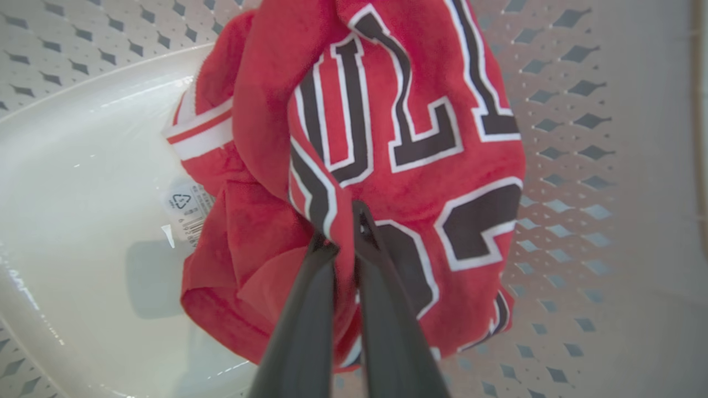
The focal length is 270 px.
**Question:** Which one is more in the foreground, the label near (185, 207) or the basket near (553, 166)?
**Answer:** the basket

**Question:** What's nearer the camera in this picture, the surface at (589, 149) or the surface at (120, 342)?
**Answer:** the surface at (589, 149)

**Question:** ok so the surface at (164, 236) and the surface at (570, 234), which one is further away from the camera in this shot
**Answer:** the surface at (164, 236)

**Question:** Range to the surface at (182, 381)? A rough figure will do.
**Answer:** 7 inches

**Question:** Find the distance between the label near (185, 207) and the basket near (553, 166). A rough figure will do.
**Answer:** 8 inches

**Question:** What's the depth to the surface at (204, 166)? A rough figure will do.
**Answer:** 6 inches

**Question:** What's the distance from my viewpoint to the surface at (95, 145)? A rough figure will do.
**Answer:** 6 inches

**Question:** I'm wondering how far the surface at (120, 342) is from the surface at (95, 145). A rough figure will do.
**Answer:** 5 inches

